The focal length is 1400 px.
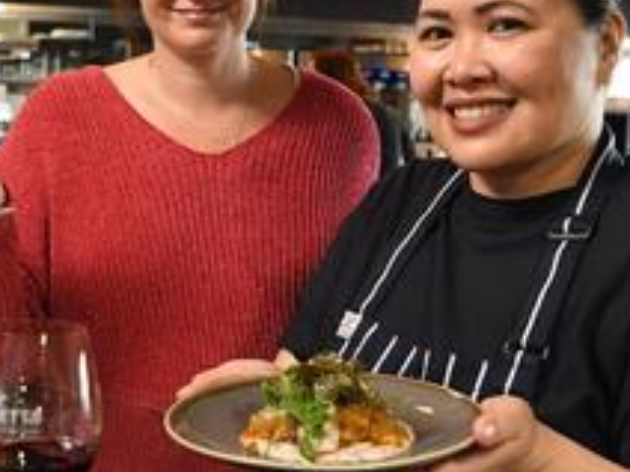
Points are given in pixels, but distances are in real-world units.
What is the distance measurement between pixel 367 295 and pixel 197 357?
0.29m

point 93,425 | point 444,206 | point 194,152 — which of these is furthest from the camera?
point 194,152

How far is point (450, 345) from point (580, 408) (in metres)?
0.16

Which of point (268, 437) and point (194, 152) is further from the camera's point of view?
point (194, 152)

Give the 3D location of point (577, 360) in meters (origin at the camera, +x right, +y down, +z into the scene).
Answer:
(0.23, 0.11, 1.22)

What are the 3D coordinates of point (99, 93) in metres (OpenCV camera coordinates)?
(-0.27, -0.18, 1.75)

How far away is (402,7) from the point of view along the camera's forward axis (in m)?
7.53

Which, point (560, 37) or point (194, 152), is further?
point (194, 152)

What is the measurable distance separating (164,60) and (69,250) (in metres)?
0.27

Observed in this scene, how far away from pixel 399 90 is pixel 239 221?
18.1ft

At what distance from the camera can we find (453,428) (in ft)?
3.67

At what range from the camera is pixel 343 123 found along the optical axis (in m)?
1.81

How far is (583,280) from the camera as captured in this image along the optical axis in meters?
1.24

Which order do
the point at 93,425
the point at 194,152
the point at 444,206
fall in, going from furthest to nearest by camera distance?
the point at 194,152
the point at 444,206
the point at 93,425

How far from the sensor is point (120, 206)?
5.50 ft

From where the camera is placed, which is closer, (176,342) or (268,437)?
(268,437)

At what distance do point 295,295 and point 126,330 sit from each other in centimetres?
21

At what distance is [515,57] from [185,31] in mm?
541

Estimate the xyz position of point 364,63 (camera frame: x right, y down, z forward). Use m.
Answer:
(0.26, -0.92, 7.50)

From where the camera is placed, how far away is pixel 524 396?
123cm

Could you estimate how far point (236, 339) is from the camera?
1.64 m

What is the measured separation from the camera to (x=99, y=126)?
1717 millimetres

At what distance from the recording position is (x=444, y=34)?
1.28 metres
